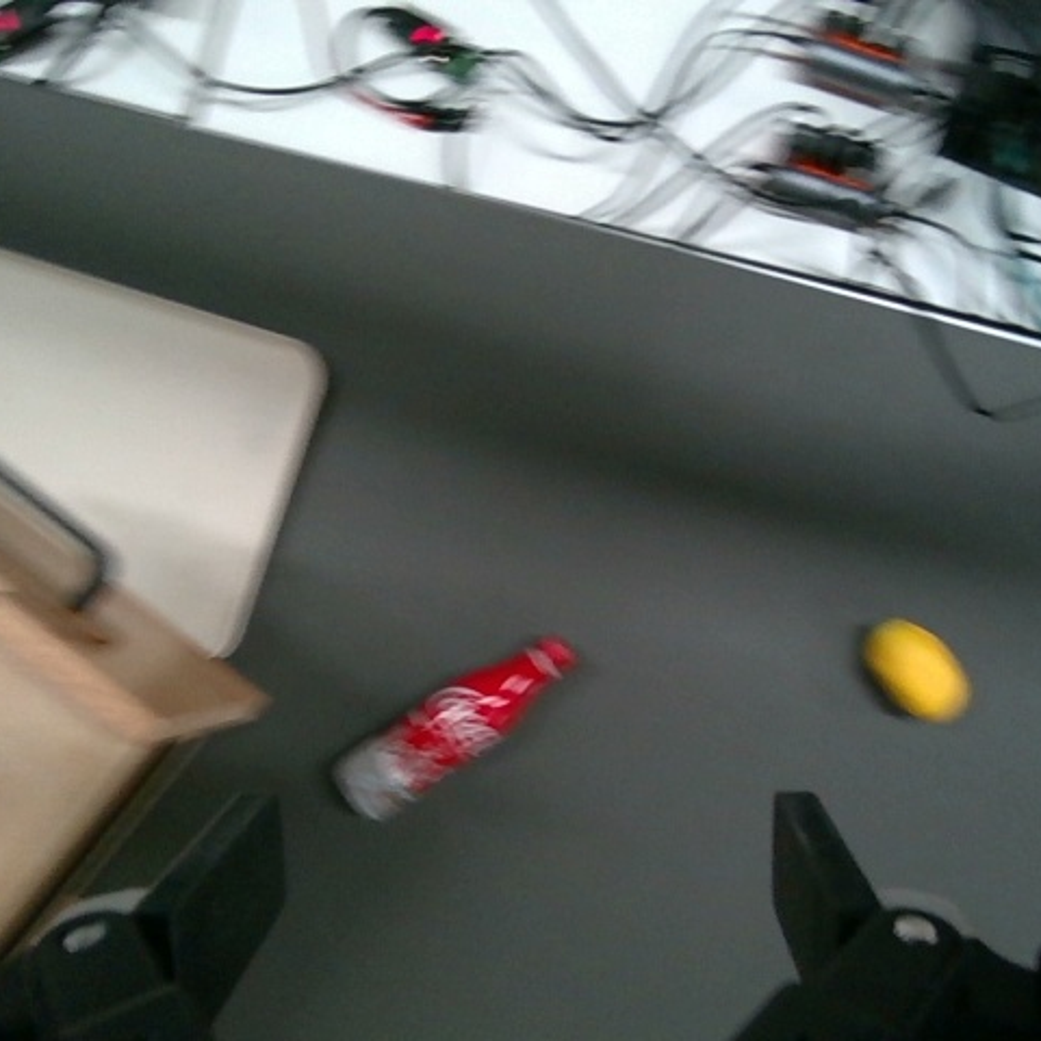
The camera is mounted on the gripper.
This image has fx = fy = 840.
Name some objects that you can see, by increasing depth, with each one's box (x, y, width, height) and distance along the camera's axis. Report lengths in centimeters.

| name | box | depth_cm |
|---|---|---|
| red coca-cola bottle | [334, 638, 243, 182] | 62.0 |
| yellow lemon | [863, 618, 109, 104] | 65.6 |

